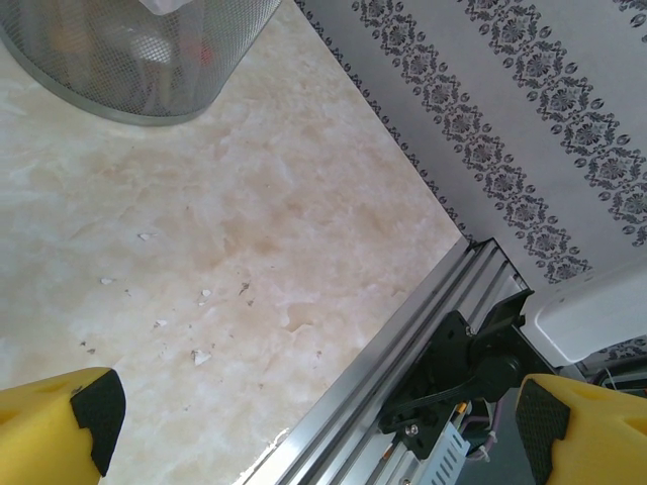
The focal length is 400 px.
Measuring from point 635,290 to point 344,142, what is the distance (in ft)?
1.263

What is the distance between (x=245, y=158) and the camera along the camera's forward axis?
450 mm

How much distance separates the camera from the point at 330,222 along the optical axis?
48.5 centimetres

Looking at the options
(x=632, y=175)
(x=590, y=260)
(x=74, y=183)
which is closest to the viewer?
(x=74, y=183)

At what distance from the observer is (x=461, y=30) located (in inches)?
23.21

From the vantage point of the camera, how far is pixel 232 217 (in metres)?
0.407

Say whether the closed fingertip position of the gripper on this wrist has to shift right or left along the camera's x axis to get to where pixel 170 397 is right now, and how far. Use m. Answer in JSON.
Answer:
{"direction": "left", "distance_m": 0.115}

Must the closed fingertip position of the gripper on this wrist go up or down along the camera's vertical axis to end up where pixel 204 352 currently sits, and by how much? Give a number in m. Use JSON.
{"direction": "down", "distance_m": 0.056}

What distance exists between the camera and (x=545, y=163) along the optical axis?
23.44 inches

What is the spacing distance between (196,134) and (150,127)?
0.048 m

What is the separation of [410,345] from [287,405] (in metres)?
0.186

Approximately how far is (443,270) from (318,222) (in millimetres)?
218

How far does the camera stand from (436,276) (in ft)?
1.843

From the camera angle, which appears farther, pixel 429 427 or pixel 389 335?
pixel 389 335

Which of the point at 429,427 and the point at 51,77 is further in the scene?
the point at 429,427

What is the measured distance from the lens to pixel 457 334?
515 millimetres

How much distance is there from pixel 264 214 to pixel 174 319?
0.499 ft

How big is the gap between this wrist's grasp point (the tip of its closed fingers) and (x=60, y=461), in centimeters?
5.3

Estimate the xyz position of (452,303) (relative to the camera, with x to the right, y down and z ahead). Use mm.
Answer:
(190, 81, 557)

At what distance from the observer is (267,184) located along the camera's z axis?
1.486 ft

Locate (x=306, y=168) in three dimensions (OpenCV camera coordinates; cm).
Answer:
(-1.2, -9.7, 50.0)

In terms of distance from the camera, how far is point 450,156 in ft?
2.228

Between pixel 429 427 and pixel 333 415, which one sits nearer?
pixel 333 415

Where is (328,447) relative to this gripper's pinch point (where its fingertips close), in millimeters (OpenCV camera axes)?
(10, 153, 273)

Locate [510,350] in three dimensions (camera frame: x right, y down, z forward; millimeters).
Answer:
(178, 96, 364)

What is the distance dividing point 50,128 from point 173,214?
124 millimetres

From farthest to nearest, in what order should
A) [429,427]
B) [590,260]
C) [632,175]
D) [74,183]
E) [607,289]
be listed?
[590,260] → [632,175] → [429,427] → [74,183] → [607,289]
